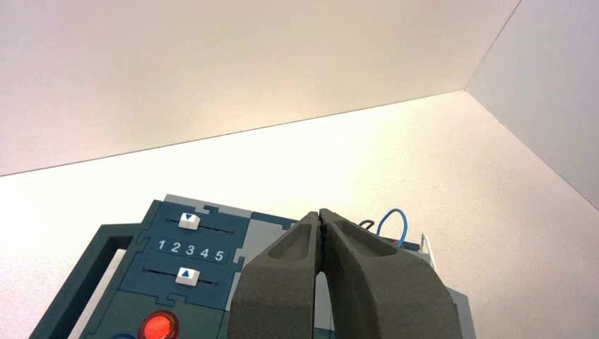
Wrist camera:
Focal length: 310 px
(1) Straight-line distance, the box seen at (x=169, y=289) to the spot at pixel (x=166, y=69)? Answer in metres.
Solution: 0.271
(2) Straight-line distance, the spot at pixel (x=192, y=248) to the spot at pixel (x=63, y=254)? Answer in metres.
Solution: 0.185
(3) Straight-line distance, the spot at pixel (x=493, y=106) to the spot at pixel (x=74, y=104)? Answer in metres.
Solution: 0.777
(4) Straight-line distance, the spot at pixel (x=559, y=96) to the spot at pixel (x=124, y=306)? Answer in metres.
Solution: 0.742
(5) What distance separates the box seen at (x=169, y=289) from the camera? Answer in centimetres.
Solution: 28.0
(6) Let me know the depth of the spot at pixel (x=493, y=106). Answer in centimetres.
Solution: 67.8
